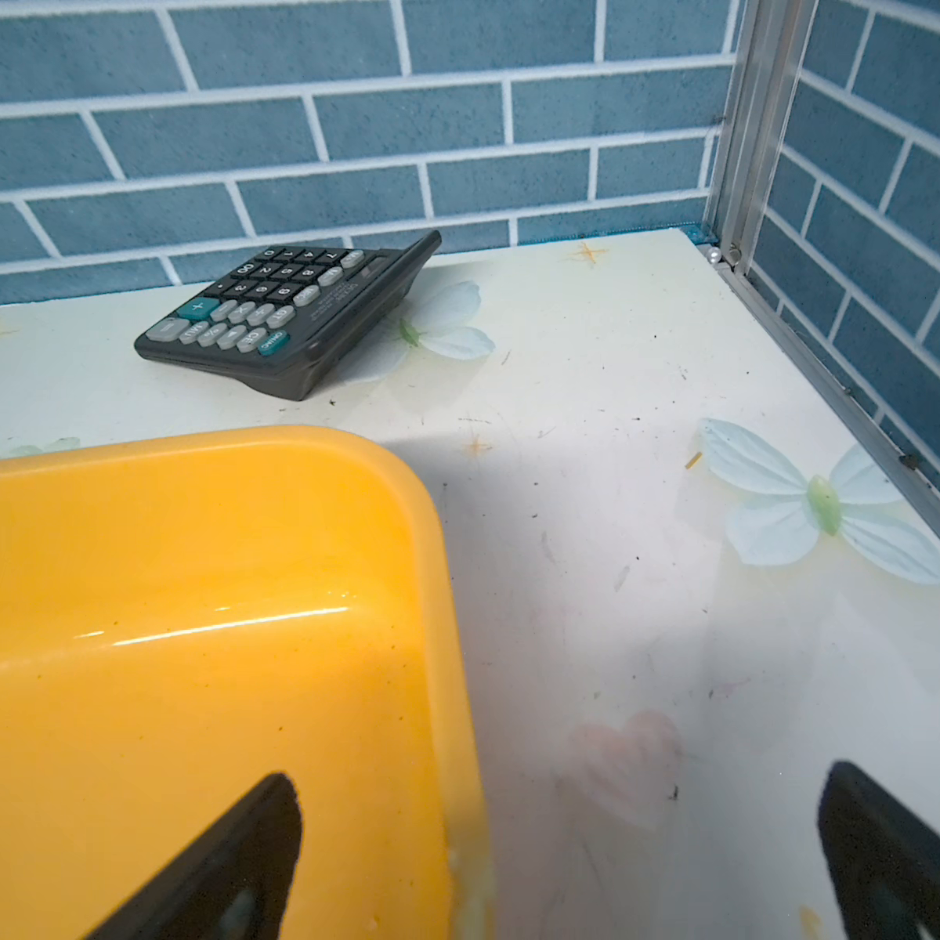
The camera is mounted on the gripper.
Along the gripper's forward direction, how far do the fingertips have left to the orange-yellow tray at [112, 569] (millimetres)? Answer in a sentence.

The forward offset of the orange-yellow tray at [112, 569] from the gripper's fingertips along the gripper's axis is 80 mm.

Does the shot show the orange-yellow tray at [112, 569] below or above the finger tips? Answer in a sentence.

The orange-yellow tray at [112, 569] appears above the finger tips in the shot.

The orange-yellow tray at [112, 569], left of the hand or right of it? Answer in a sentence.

Relative to the gripper, the orange-yellow tray at [112, 569] is on the left.

